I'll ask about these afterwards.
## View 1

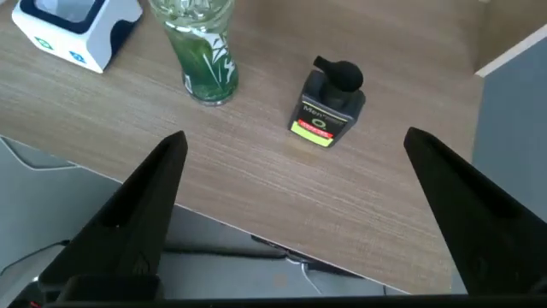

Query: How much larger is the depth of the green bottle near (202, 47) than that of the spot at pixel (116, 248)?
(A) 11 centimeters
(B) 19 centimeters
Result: B
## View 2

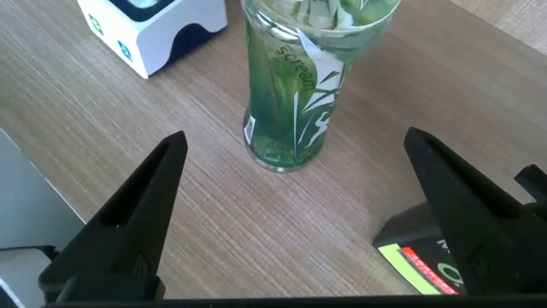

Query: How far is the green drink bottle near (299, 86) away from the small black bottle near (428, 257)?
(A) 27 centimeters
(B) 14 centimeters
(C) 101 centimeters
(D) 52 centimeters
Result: B
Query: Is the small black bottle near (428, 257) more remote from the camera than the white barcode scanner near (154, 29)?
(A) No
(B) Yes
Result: A
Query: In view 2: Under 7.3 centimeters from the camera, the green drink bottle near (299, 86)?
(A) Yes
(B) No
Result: B
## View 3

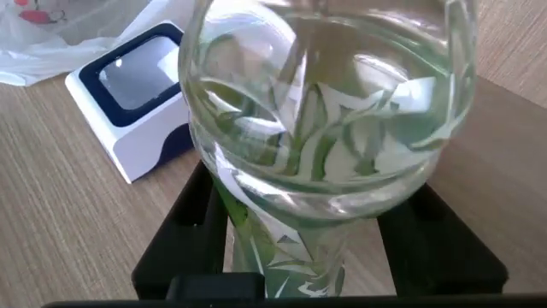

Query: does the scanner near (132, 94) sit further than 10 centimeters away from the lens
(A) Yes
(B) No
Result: A
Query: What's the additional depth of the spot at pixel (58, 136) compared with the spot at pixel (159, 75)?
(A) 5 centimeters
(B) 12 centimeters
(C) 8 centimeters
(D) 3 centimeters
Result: D
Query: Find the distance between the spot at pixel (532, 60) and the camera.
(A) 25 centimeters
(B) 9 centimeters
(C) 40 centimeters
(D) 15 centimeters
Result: A
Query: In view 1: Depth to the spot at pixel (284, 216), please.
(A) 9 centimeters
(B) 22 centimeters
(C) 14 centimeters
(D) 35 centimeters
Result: D
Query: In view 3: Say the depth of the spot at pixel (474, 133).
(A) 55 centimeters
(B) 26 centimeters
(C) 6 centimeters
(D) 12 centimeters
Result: B
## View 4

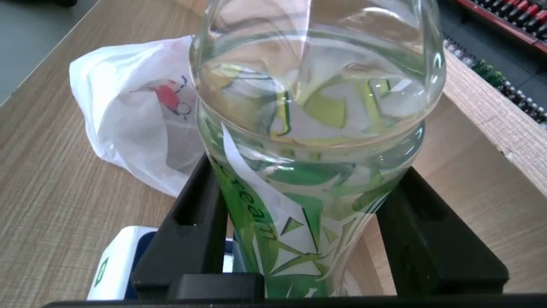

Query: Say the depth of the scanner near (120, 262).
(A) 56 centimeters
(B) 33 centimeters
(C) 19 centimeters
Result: C
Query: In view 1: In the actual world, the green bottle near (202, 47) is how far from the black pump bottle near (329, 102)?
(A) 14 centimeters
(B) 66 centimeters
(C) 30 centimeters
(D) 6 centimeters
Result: A
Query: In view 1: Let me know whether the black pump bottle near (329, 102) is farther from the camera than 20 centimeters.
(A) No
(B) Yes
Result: B
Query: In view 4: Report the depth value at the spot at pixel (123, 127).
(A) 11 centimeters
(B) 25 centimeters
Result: B
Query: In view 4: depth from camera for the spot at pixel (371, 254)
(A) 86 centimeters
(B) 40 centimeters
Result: B
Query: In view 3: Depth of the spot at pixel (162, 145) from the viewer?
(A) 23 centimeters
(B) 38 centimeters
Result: A
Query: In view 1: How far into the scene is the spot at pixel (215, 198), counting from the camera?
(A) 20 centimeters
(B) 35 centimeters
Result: B
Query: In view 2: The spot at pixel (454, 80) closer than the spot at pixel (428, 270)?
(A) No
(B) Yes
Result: A
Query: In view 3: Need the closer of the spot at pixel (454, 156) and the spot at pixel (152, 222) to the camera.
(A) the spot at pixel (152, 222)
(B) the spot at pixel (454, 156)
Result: A
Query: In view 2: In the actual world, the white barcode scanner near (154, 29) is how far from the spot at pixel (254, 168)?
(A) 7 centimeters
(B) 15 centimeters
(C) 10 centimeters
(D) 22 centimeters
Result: B
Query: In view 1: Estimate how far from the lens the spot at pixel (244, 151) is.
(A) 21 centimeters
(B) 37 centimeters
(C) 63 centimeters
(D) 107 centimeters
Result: B
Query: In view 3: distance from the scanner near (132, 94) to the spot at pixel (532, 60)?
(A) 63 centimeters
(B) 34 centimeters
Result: B
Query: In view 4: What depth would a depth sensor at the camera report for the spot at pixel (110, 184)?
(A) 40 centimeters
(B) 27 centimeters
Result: B
